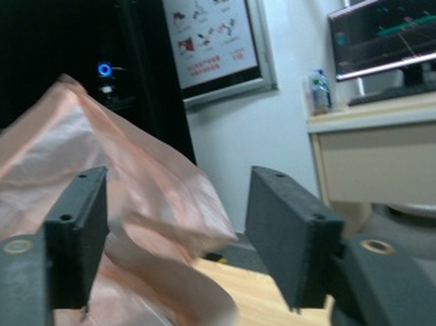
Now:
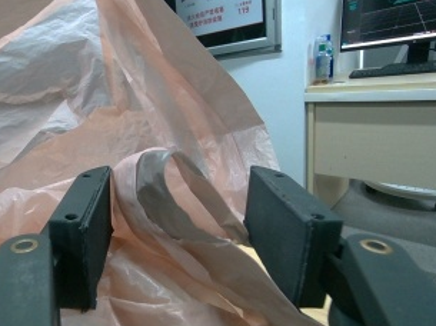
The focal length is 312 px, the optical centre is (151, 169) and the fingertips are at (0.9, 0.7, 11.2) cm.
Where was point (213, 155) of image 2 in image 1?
[176, 202]
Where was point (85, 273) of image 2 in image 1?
[79, 275]
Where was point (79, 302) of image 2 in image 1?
[73, 303]
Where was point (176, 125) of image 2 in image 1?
[145, 185]
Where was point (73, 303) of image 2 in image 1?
[68, 305]
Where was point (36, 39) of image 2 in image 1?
[53, 139]
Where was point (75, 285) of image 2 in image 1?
[69, 287]
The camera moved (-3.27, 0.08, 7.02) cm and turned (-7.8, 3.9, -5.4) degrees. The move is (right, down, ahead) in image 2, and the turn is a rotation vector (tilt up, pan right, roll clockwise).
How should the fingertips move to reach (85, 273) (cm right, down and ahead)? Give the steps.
Same point in image 1: (79, 275)
Lens distortion: small
Without the rotation = (79, 275) rotated by (7.8, -3.9, 5.4) degrees = (52, 223)
Shift in y = 223 - 273 = -50 px
Pixels from centre = 223 - 169 = 54 px
Depth = (focal length · move down - pixels from centre · move ahead) / shift = (312 · 0.08 - 54 · 7.02) / (-50) = (24.96 - 379.08) / (-50) = -354.12 / (-50) = 7.1 cm
Right of the camera = (x - centre x) · depth / focal length = (85 - 151) · 7.1 / 312 = -1.5 cm
Down from the camera = (y - centre y) · depth / focal length = (273 - 169) · 7.1 / 312 = 2.4 cm
Offset = (right, down, depth) - fingertips = (-1.5, 2.4, 7.1) - (0.9, 0.7, 11.2) = (-2.4, 1.7, -4.1) cm
Between the fingers? maybe
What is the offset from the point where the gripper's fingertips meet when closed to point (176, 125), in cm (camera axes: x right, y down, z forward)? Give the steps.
Same point in image 1: (145, 185)
Lens distortion: small
Without the rotation = (145, 185) rotated by (7.8, -3.9, 5.4) degrees = (124, 141)
Shift in x = 124 - 176 = -52 px
Pixels from centre = 124 - 151 = -27 px
Depth = (focal length · move right - pixels from centre · move ahead) / shift = (312 · (-3.27) - (-27) · 7.02) / (-52) = (-1020.24 - (-189.54)) / (-52) = -830.7 / (-52) = 16.0 cm
Right of the camera = (x - centre x) · depth / focal length = (176 - 151) · 16.0 / 312 = 1.3 cm
Down from the camera = (y - centre y) · depth / focal length = (125 - 169) · 16.0 / 312 = -2.3 cm
Offset = (right, down, depth) - fingertips = (1.3, -2.3, 16.0) - (0.9, 0.7, 11.2) = (0.4, -3.0, 4.8) cm
Between the fingers? no
